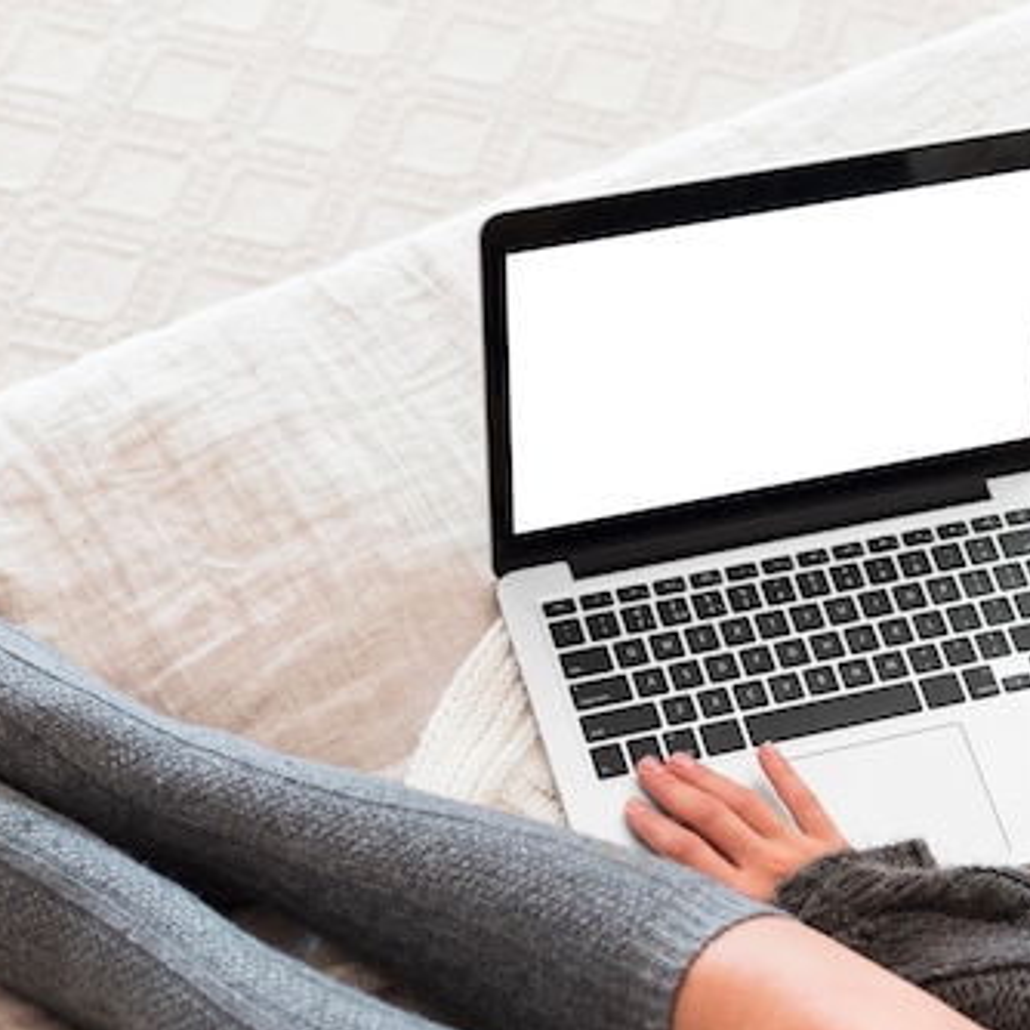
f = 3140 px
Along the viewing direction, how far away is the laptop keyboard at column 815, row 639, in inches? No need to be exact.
67in
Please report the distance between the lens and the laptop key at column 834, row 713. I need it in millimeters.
1673mm
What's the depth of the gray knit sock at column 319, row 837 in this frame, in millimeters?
1597mm
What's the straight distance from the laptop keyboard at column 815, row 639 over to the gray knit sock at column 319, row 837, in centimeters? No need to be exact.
29cm
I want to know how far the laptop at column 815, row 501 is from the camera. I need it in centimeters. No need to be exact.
171cm
